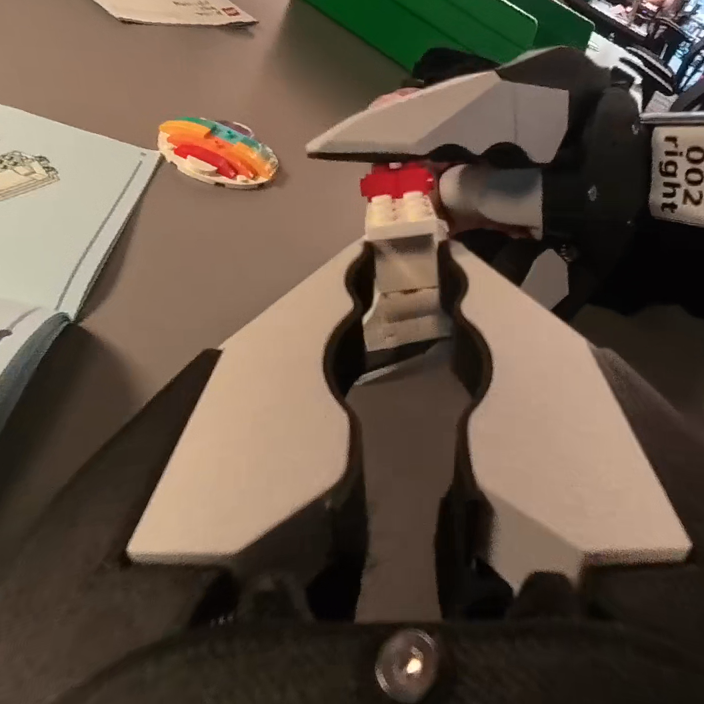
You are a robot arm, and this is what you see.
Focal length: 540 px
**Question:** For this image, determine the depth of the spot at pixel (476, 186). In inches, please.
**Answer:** I'd estimate 7.8in.

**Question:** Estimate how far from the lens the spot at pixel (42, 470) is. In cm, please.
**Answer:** Looks like 16.9cm.

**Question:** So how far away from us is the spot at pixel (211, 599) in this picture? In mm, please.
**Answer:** About 65mm from the camera.

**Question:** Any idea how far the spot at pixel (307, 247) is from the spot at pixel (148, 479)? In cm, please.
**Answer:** It comes to 21.2cm.

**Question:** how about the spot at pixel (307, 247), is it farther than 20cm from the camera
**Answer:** Yes

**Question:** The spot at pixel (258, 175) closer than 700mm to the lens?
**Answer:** Yes

